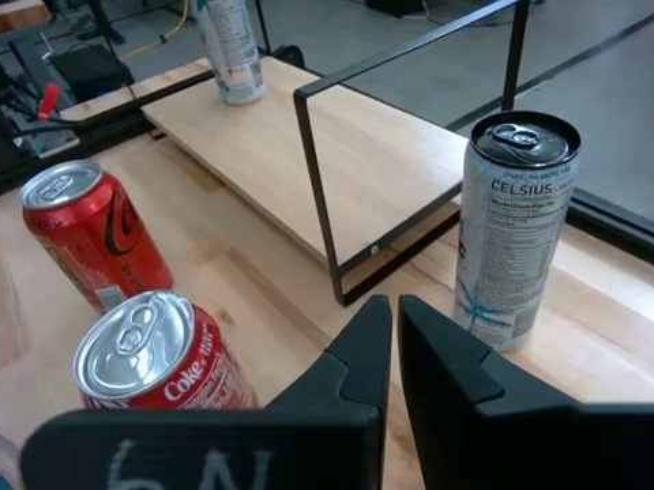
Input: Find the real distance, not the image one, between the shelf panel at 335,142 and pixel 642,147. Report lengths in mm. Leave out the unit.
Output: 1869
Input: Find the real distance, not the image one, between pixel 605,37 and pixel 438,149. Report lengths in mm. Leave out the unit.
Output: 2924
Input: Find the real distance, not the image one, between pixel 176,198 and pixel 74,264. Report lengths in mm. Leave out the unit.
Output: 191
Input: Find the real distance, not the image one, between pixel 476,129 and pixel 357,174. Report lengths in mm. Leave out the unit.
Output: 183
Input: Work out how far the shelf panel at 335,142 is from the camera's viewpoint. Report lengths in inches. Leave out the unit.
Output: 17.8
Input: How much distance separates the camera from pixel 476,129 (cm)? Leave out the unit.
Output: 22.8
